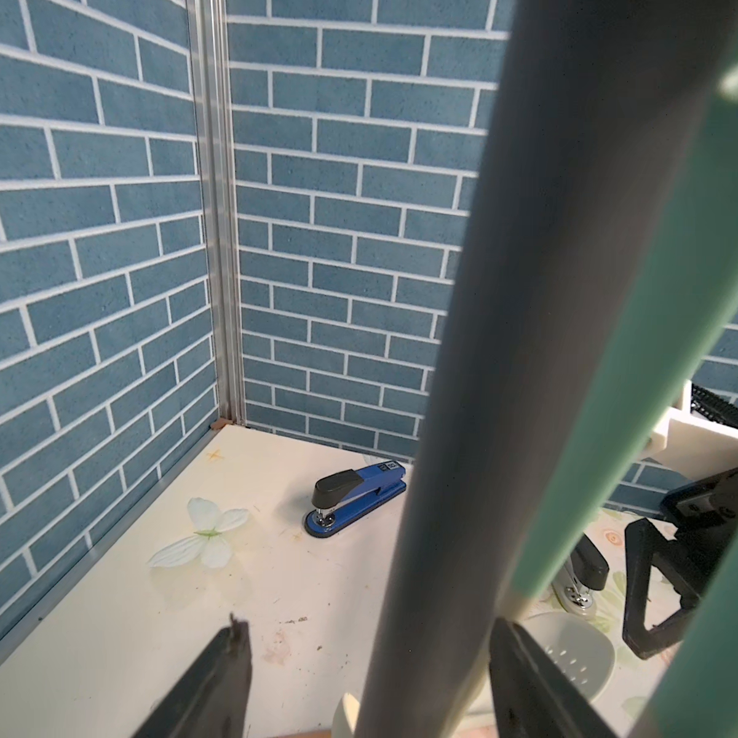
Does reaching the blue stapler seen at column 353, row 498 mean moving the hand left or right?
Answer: left
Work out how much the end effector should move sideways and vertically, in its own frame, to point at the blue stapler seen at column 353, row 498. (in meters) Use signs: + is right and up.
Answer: (-0.018, -0.260)
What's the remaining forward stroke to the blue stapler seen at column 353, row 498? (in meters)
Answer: 0.352
